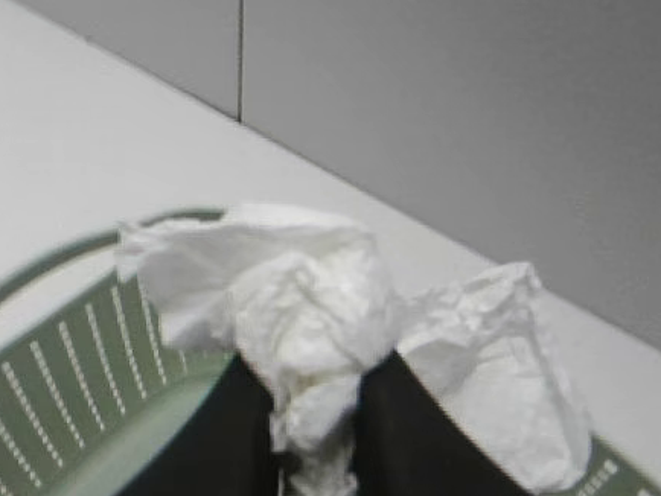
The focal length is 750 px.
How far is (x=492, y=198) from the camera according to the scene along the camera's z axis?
19.09 inches

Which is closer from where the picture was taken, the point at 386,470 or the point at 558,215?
the point at 386,470

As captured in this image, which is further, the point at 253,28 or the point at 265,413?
the point at 253,28

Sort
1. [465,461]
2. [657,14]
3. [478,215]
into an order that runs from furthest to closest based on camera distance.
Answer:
[478,215]
[657,14]
[465,461]

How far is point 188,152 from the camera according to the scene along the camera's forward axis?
20.07 inches

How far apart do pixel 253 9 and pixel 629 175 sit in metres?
0.27

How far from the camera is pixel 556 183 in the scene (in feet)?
1.48

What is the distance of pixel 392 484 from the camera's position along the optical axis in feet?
0.26

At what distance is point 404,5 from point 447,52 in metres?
0.04

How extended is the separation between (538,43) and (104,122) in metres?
0.29

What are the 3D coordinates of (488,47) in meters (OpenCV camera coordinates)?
(0.090, -0.114, 0.426)

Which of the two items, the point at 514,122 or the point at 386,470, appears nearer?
the point at 386,470

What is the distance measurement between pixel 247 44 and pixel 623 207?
11.15 inches

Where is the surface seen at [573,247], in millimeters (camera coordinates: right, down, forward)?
(151, -1, 468)

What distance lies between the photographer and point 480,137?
465mm

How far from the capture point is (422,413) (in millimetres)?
92

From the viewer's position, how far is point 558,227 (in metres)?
0.47

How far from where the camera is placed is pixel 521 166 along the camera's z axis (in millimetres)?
458

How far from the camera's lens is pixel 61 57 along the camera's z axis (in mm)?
554

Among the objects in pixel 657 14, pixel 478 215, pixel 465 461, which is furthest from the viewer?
pixel 478 215

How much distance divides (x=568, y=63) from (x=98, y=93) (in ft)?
1.05

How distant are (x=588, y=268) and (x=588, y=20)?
0.16m

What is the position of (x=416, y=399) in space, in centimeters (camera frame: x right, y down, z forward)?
(1.1, 1.9, 9.6)
